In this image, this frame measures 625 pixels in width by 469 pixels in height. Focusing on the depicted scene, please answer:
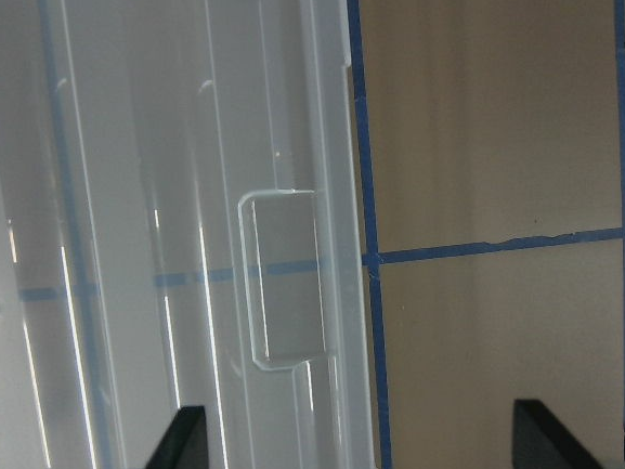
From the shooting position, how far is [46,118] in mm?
398

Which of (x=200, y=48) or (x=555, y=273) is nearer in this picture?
(x=200, y=48)

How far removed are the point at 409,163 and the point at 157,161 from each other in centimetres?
21.0

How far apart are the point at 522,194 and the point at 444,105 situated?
10.6 cm

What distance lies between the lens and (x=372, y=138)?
1.393 ft

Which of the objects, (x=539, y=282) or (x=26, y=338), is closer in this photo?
(x=26, y=338)

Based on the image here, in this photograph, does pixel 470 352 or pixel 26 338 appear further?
pixel 470 352

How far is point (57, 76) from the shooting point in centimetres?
39.5

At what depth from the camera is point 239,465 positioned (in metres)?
0.449

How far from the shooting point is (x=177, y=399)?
0.436 meters

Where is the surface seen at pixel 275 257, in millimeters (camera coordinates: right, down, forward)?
(-31, 19, 429)

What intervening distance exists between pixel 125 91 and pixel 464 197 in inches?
11.61

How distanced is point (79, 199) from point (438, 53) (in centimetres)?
31.8

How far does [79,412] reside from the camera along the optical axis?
429mm

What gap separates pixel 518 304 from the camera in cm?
45.6

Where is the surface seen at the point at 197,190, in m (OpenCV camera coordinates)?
(-0.094, -0.037, 0.416)

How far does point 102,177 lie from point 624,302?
1.564 feet

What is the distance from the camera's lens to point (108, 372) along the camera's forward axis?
42.7cm

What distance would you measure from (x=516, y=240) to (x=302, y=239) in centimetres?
19.1

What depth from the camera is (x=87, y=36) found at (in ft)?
1.291

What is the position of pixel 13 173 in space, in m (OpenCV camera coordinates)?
(-0.236, -0.048, 0.400)
